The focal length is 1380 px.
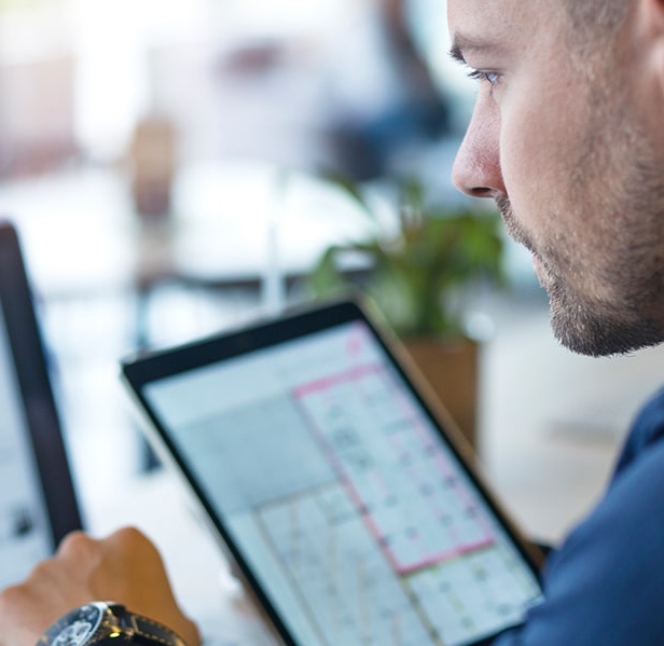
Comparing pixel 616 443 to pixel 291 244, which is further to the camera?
pixel 291 244

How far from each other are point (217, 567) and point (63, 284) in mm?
1311

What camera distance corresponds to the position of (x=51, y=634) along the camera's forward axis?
0.81 meters

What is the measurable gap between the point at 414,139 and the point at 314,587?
532 centimetres

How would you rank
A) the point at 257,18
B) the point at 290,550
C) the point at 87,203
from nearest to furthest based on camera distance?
the point at 290,550, the point at 87,203, the point at 257,18

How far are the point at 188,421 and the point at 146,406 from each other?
1.4 inches

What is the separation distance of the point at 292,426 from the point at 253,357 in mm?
63

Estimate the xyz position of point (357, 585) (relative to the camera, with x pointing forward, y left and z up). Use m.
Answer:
(1.01, -0.02, -0.19)

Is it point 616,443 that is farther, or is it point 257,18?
point 257,18

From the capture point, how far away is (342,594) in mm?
1001

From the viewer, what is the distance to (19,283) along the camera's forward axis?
1.05 m

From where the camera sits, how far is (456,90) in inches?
271

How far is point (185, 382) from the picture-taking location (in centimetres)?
105

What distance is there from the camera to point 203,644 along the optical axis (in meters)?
1.07

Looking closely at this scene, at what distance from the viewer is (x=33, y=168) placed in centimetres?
474

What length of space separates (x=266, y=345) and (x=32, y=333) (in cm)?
19

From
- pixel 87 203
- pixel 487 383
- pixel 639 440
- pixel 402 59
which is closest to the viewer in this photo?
pixel 639 440

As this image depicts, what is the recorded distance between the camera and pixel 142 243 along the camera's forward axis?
2.73m

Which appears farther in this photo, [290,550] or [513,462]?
[513,462]

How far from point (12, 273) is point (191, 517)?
408 millimetres

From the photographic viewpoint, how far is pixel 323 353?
114 cm

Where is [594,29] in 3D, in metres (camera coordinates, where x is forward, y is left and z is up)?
(0.65, -0.12, 0.14)

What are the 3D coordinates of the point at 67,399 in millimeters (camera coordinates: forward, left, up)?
(4104, 791, -229)
